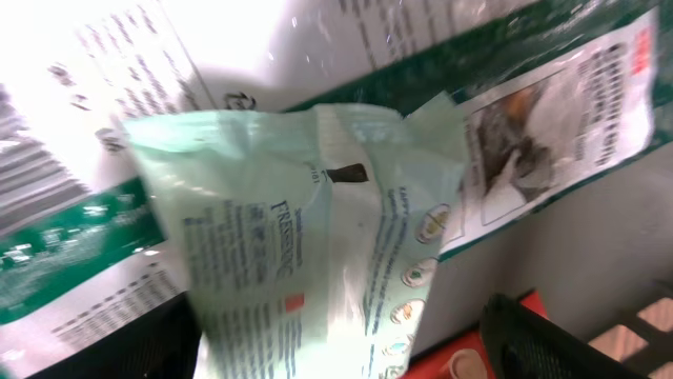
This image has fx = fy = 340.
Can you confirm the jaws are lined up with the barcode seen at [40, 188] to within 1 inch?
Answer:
No
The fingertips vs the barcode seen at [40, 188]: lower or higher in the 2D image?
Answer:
Lower
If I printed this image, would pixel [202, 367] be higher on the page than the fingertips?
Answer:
No
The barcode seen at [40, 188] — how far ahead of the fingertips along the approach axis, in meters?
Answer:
0.007 meters
